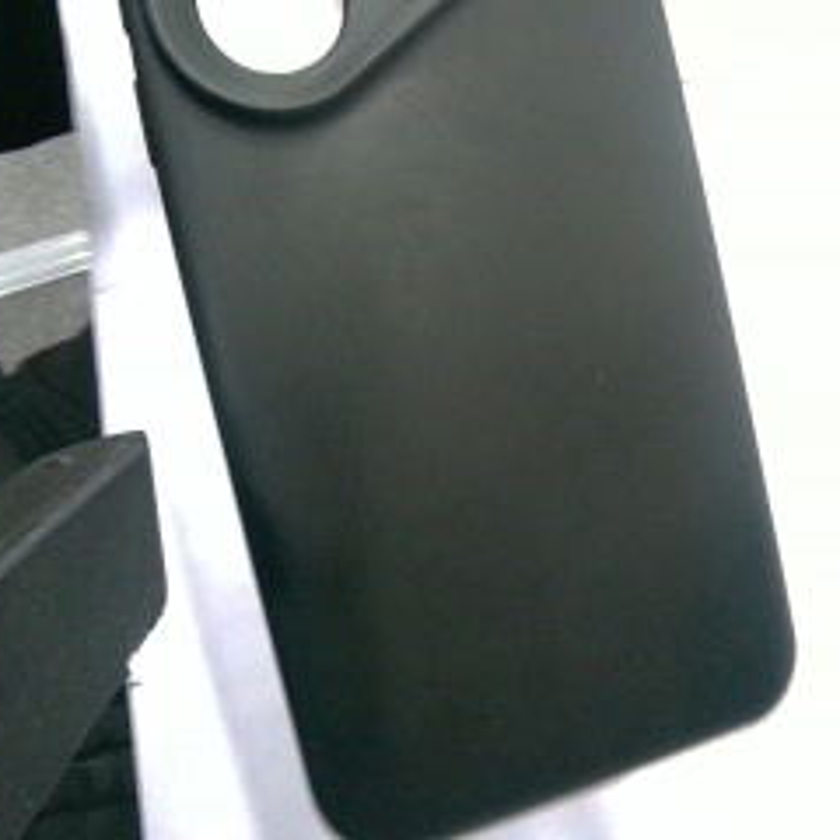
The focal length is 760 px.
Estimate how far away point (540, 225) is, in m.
0.103
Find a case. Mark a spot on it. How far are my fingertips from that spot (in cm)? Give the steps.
Where the fingertips would meet: pixel (524, 463), depth ≈ 11.2 cm
Case: pixel (477, 404), depth ≈ 10.1 cm
Ahead = object depth - fingertip depth = 10.1 - 11.2 = -1.1 cm
Right of the fingertips ≈ -0.7 cm
Down from the fingertips ≈ -0.9 cm
Straight-line distance = √(ahead² + right² + down²) = √((-1.1)² + (-0.7)² + (-0.9)²) = 1.6 cm
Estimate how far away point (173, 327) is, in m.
0.268
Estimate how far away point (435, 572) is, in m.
0.100
